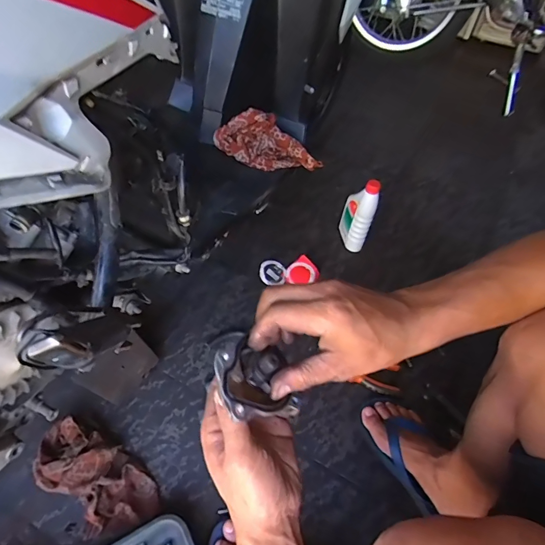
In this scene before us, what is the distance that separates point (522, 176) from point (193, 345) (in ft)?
3.828

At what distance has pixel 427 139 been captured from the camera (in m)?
1.413

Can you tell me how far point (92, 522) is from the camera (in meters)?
0.583

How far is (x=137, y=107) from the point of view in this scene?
21.31 inches

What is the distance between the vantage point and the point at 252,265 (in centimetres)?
92.6

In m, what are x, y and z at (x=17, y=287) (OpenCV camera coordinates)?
(-0.260, 0.015, 0.397)

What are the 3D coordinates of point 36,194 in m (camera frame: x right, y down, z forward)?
(-0.160, -0.053, 0.264)

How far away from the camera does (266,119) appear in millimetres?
733

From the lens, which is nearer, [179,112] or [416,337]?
[416,337]

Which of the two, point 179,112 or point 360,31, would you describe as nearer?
point 179,112

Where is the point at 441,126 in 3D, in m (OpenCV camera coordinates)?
(0.623, -0.538, 1.430)

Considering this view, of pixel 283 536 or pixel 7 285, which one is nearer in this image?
pixel 283 536

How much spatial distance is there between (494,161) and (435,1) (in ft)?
1.985

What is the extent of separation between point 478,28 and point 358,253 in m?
1.539

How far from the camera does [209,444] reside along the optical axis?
1.073 ft

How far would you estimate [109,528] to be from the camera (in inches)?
23.62

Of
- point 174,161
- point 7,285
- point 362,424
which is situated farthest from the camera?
point 362,424

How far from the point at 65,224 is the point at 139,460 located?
1.363ft

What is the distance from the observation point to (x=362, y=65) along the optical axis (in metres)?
1.361

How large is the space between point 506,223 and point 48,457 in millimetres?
1182

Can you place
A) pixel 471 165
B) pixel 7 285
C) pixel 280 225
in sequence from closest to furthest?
pixel 7 285
pixel 280 225
pixel 471 165

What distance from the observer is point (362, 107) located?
139.7cm

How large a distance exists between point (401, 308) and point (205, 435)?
19.8cm
